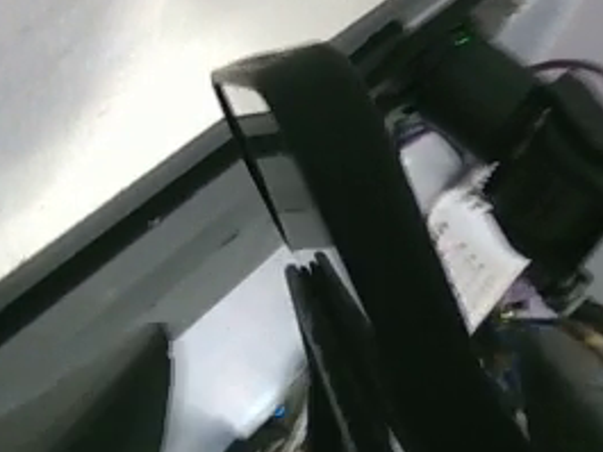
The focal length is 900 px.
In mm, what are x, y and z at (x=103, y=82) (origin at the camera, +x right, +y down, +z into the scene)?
(-59, -43, 271)

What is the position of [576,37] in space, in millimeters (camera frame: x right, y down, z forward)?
(254, -174, 811)

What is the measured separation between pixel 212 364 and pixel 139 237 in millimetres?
247

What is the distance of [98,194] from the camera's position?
0.316 meters

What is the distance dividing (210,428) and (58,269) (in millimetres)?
425

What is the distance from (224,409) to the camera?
732 millimetres

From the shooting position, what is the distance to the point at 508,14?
57.4cm

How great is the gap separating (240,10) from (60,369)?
176mm

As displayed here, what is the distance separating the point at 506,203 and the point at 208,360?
0.720 feet

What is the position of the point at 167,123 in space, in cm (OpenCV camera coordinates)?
(-4.7, -3.6, 32.3)

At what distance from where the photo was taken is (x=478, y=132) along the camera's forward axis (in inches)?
19.07

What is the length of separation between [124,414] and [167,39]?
0.183m

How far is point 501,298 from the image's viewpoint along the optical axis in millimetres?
883

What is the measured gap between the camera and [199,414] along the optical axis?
2.184 feet

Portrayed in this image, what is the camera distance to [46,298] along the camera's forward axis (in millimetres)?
337

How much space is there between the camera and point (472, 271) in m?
0.877

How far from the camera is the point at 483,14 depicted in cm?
52.6
